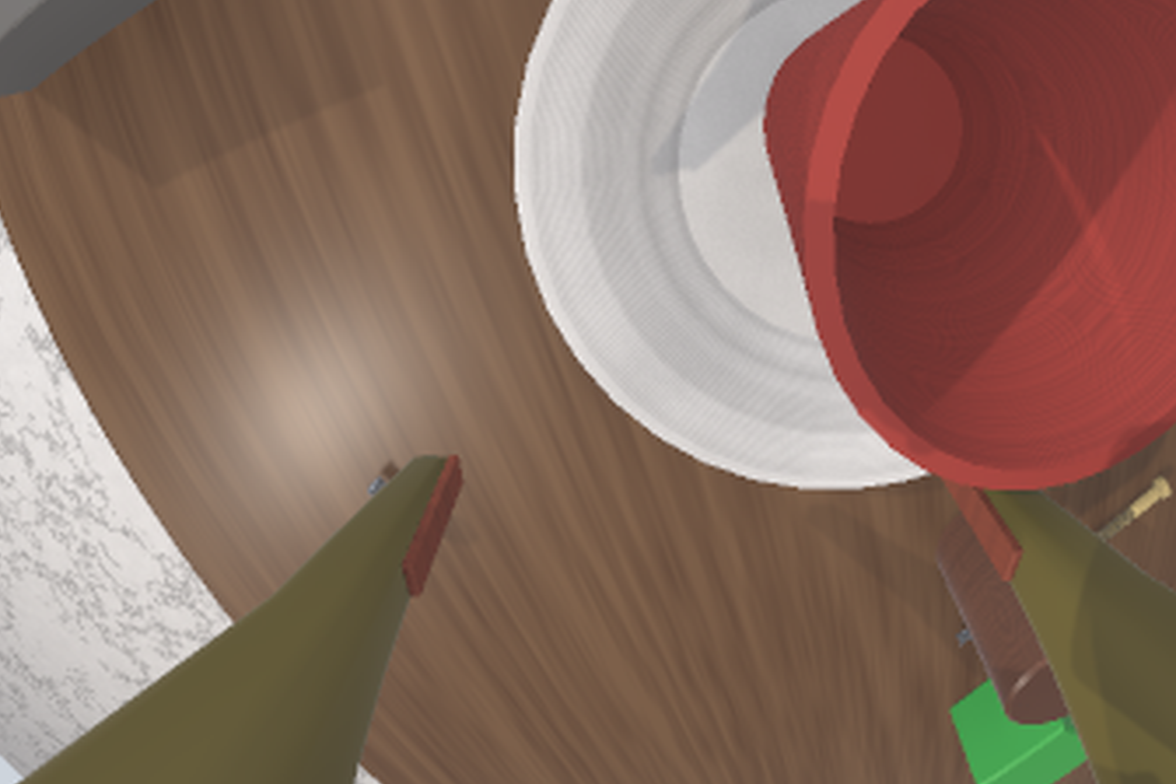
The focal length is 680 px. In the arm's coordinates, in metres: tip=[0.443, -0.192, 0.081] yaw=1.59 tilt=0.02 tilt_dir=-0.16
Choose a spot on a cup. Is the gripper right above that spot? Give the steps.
Cup: pixel (1030, 194)
Where the gripper would land: (689, 328)
Offset right in the picture ≈ 0.064 m
Offset up in the picture ≈ 0.040 m
Picture right, in the arm's axes = (cos(yaw), sin(yaw)) = (cos(1.59), sin(1.59)) = (-0.019, 1.000)
Picture up, in the arm's axes = (-sin(yaw), cos(yaw)) = (-1.000, -0.019)
Move = offset right · picture right + offset up · picture up = 0.064 · (-0.019, 1.000) + 0.040 · (-1.000, -0.019) = (-0.041, 0.063) m
Target = tip + move = (0.443, -0.192) + (-0.041, 0.063) = (0.402, -0.129) m
Distance to move = √((-0.041)² + 0.063²) = 0.075 m
Lined up (within 0.02 m)? 0.075 ≥ 0.02, so no
